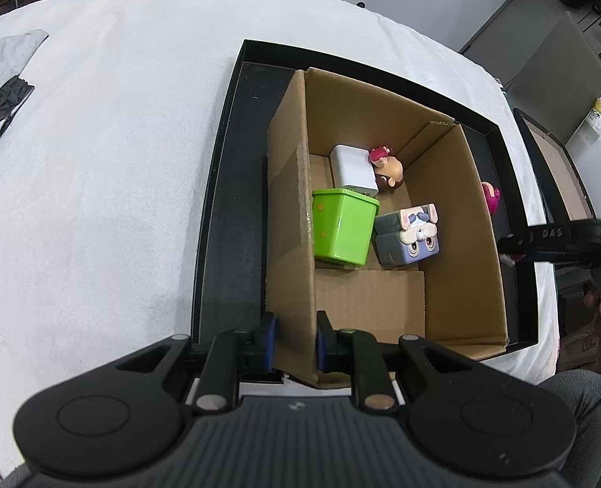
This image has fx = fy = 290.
Question: Compared with the spot at pixel column 479, row 173, is the spot at pixel column 403, row 321 closer to the camera? Reply YES or NO.
Answer: YES

Question: Which is at less depth: the box wall seen at column 289, row 239 or the spot at pixel column 110, row 49? Answer in a sentence. If something is missing from the image, reply "skip".
Answer: The box wall seen at column 289, row 239 is nearer the lens.

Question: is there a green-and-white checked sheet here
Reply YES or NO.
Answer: NO

Question: From where this photo was taken, how far away is the spot at pixel column 464, row 217? No need to be exact. Tell me briefly.
Answer: About 0.22 m.

Question: how far the cardboard box seen at column 376, row 301 from the spot at pixel column 79, row 275
No need to be exact. Tell me briefly. If something is missing from the image, reply "skip".
Answer: Approximately 0.25 m.

Question: Report the point-to-point distance between the spot at pixel column 505, row 159 and the pink toy seen at column 491, row 197. No need to be exact. Tell me briefly. If something is missing from the image, reply "skip".
Answer: About 0.13 m apart.

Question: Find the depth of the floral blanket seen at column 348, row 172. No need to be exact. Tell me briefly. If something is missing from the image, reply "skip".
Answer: skip

